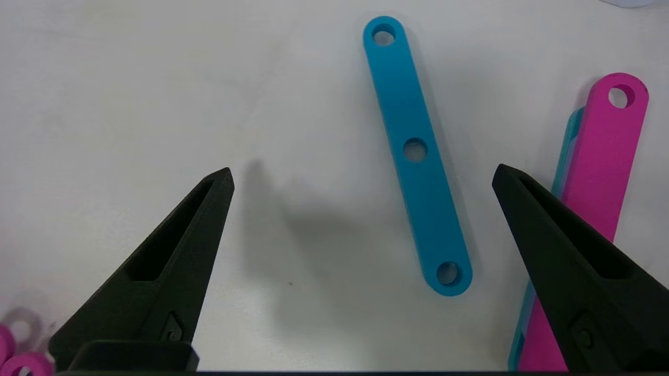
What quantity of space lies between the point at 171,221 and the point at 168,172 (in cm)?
6.3

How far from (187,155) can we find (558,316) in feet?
0.484

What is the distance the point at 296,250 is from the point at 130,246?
73mm

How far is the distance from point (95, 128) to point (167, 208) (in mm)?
52

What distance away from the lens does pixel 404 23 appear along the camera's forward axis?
6.00 inches

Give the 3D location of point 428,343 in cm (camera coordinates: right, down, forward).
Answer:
(3.7, 6.1, 13.6)

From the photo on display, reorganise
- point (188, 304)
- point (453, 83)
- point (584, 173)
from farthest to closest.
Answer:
1. point (453, 83)
2. point (584, 173)
3. point (188, 304)

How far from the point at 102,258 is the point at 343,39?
0.471 feet

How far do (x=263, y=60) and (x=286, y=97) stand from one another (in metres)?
0.021

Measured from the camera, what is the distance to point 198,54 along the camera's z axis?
0.512 ft

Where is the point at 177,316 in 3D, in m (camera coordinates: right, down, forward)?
(-0.039, 0.030, 0.083)

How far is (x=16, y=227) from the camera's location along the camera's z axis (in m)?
0.151

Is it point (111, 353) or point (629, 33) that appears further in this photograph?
point (629, 33)

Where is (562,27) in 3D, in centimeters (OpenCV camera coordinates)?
(9.9, -7.3, 14.8)

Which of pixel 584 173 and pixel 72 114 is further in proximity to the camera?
pixel 72 114

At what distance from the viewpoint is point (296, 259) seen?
0.468 feet

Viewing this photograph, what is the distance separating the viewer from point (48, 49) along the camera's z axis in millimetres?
161

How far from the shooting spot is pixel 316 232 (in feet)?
0.470

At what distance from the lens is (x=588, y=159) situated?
12.8 cm

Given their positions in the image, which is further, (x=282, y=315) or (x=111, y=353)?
(x=282, y=315)

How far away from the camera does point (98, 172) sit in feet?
0.499

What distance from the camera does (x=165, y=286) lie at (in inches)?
3.04

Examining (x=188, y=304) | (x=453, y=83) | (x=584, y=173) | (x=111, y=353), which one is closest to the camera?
(x=111, y=353)
